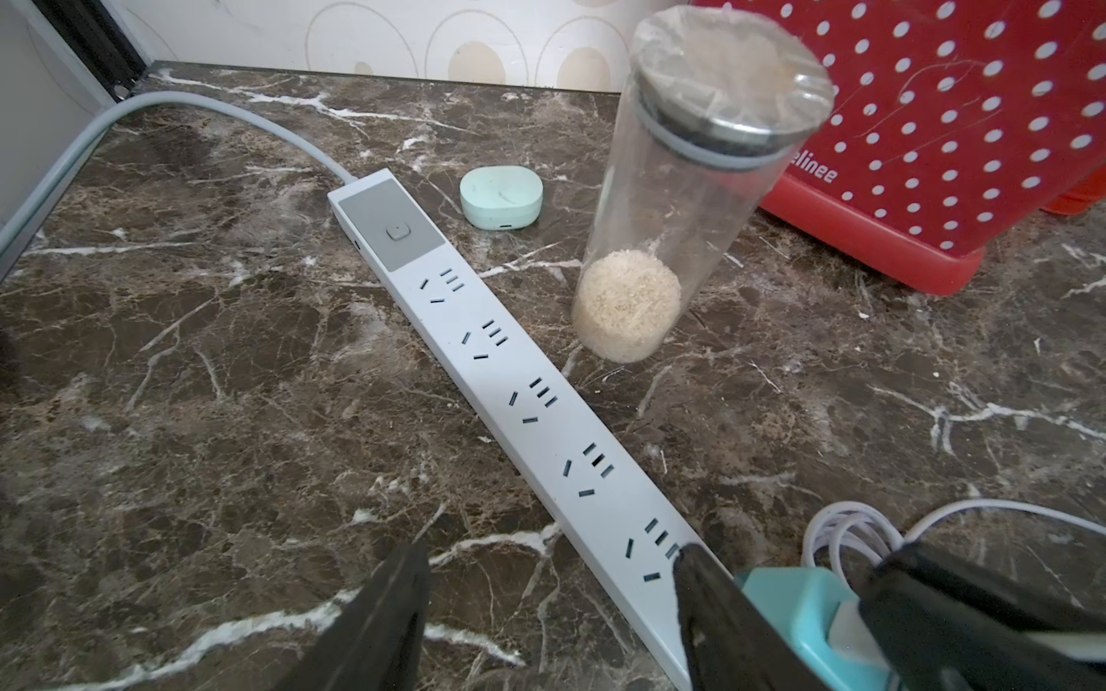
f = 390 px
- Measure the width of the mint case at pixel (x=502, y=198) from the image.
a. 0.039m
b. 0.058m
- b
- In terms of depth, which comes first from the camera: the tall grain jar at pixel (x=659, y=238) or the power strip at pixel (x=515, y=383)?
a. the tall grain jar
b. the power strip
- a
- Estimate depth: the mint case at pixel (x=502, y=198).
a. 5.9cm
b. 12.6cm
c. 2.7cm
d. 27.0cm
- d
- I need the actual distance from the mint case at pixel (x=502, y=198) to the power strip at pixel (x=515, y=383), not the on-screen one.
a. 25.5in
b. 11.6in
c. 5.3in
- c
